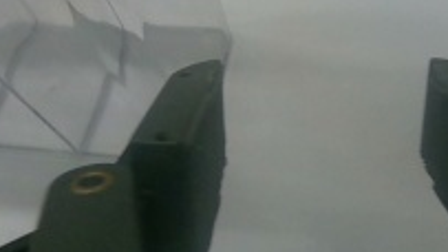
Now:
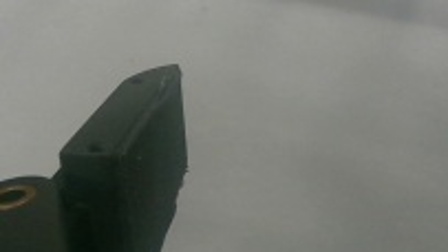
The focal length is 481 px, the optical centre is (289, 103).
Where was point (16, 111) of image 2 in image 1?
out of view
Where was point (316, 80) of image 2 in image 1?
out of view
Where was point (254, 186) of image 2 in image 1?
out of view
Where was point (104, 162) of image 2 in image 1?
on the gripper
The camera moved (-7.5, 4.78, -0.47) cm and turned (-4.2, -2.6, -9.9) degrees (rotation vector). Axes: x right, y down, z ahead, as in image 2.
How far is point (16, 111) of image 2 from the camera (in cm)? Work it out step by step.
Match in image 1: out of view, so can't triangulate
Depth by eye ~ 15.2 cm
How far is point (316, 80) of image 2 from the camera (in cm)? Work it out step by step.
Match in image 1: out of view, so can't triangulate
Depth by eye ~ 15.2 cm
